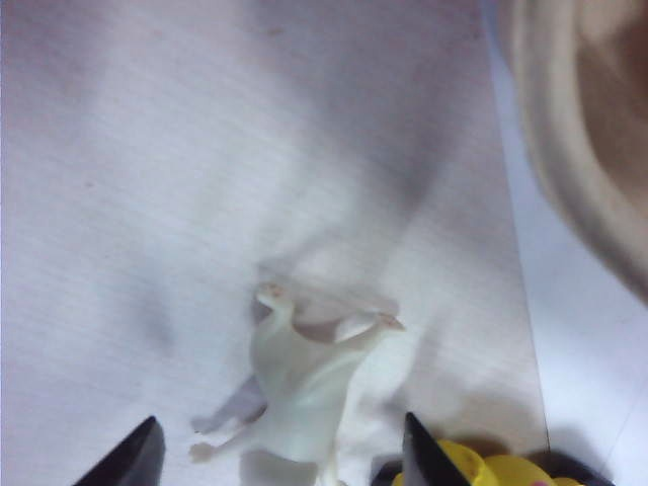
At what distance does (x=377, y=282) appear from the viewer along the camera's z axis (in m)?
0.11

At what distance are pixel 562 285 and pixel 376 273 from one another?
4.8 cm

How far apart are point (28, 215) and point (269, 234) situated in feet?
0.16

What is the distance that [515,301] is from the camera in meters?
0.12

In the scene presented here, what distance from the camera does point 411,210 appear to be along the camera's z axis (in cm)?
10.5

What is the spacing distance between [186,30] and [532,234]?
0.09 meters

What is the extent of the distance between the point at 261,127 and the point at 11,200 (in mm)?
54

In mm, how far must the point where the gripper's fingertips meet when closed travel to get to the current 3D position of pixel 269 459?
23

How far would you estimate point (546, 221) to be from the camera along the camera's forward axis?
109mm

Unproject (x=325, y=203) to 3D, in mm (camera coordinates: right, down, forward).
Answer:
(-1, -9, 102)

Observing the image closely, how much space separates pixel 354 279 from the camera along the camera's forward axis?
0.363 ft

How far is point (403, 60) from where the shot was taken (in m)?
0.09

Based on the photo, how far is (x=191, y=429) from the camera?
0.408ft

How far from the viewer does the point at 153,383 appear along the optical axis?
0.12 metres

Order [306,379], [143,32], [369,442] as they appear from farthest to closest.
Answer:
[369,442]
[306,379]
[143,32]

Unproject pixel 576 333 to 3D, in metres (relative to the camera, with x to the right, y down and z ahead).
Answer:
(0.066, 0.025, 0.124)

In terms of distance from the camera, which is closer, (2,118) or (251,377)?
(2,118)

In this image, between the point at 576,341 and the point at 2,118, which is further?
the point at 576,341

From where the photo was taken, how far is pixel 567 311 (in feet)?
0.40

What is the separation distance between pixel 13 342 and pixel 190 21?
8.4 cm

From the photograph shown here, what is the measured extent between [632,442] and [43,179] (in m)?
0.18

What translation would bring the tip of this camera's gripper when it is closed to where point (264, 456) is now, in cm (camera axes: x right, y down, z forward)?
(-0.7, 1.5, 1.6)

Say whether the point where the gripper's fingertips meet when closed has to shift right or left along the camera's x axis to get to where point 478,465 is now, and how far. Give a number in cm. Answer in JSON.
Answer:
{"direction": "right", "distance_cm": 4.4}

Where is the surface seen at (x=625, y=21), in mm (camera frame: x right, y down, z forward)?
(59, -44, 92)

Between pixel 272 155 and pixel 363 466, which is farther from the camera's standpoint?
pixel 363 466

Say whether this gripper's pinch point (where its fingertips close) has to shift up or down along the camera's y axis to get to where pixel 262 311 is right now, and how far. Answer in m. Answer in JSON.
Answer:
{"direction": "up", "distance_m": 0.020}

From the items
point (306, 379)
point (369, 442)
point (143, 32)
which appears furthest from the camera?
point (369, 442)
